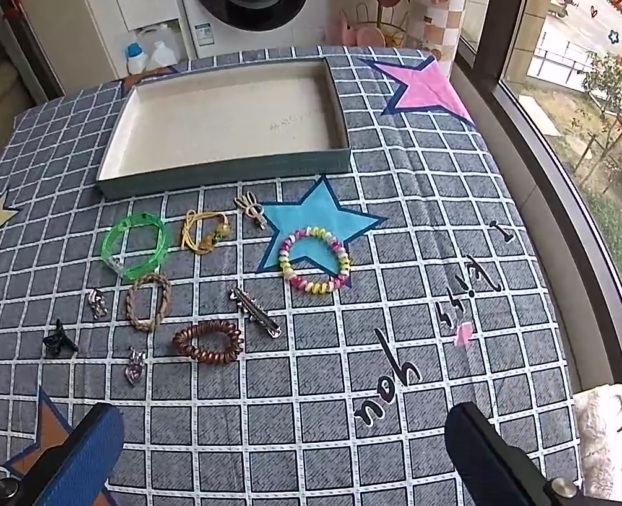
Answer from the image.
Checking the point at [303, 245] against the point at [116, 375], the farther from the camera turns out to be the point at [303, 245].
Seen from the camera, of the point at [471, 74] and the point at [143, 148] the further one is the point at [471, 74].
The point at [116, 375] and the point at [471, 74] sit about 148 centimetres from each other.
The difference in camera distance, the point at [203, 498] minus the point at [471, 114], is -108 centimetres.
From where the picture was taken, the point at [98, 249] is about 37 centimetres away.
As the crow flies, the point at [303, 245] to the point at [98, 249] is 23 centimetres.
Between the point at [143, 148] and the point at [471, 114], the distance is 128 centimetres.
